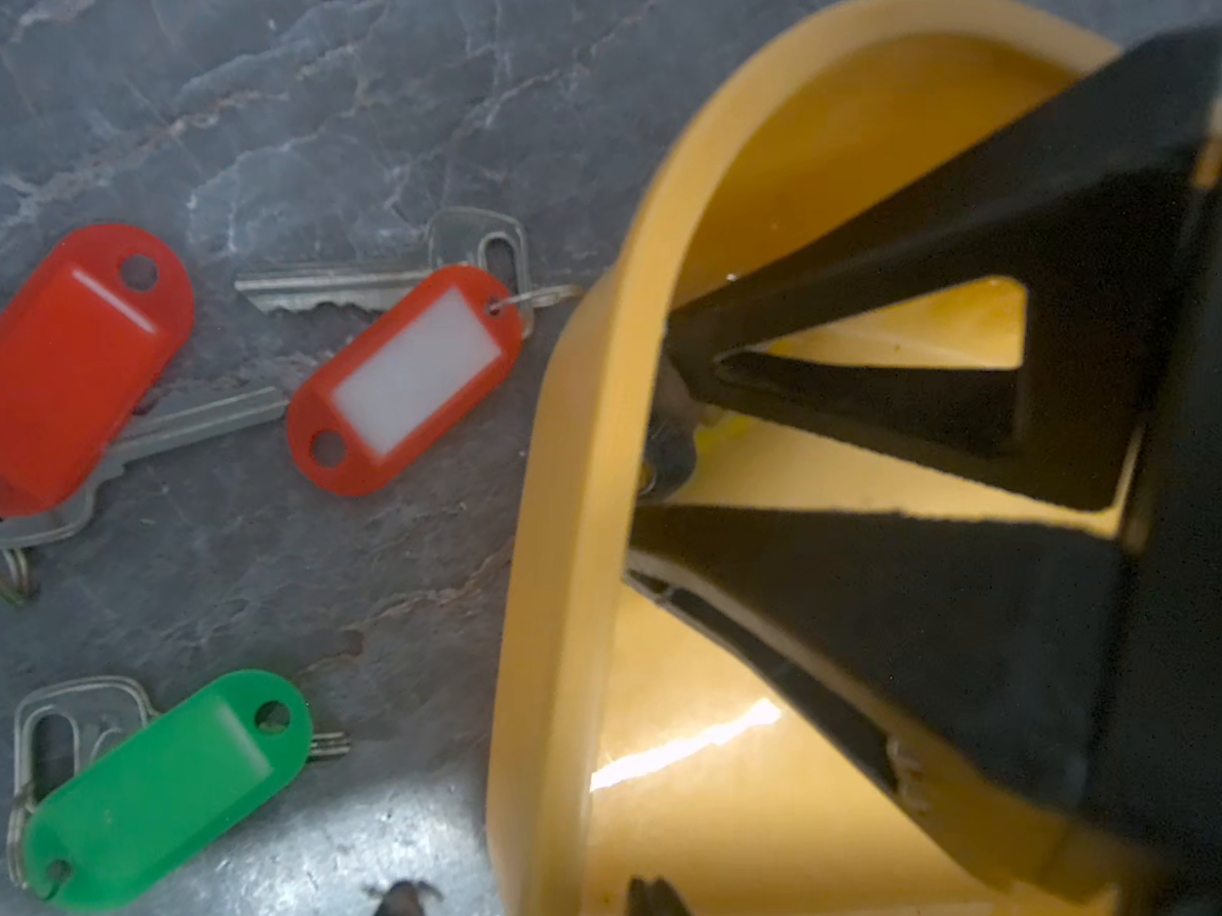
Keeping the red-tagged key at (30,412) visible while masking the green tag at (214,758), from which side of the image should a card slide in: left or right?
right
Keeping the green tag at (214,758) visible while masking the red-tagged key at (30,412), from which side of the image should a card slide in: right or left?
left
